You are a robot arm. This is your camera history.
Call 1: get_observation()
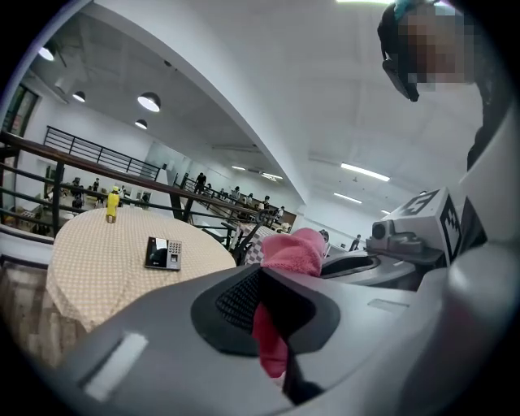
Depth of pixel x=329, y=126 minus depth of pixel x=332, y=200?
-3.52 m
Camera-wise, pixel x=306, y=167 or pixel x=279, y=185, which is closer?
pixel x=306, y=167
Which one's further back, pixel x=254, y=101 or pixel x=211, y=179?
pixel x=211, y=179
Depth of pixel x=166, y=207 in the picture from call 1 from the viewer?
1.19 m
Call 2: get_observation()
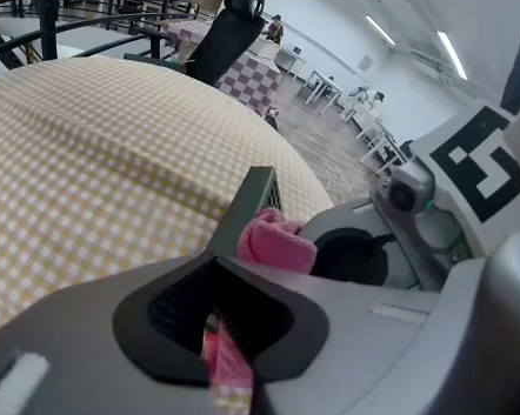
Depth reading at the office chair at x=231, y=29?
0.55 m
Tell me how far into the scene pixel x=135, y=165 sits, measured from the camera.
0.21 m
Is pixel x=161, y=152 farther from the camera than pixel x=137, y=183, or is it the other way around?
pixel x=161, y=152
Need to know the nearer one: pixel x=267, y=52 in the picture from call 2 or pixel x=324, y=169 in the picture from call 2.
pixel x=267, y=52 in the picture from call 2
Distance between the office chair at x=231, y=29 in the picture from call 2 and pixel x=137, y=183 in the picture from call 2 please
0.85 m
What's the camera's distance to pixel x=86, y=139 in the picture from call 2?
0.17 m
